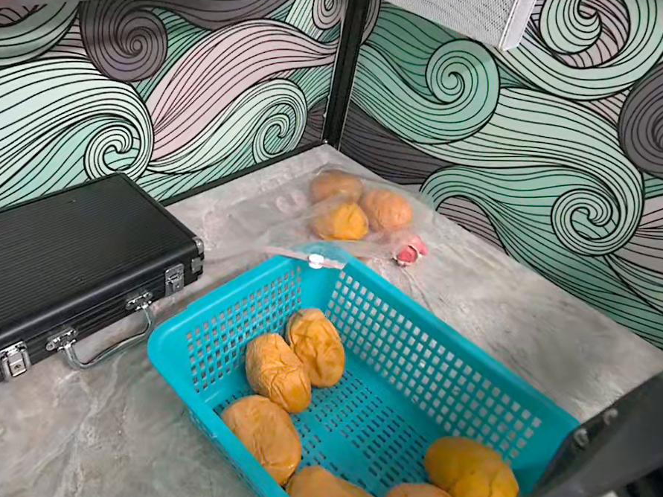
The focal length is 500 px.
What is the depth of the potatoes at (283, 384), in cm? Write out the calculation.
True size: about 8.7 cm
Endpoints: (252, 341), (303, 411)
Size in pixels = sqrt((303 - 252)^2 + (411 - 341)^2) = 87 px
Depth = focal length * true size / size in pixels = 500 * 8.7 / 87 = 50.0 cm
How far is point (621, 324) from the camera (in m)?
0.734
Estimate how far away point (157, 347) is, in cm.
45.9
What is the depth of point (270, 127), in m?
0.928
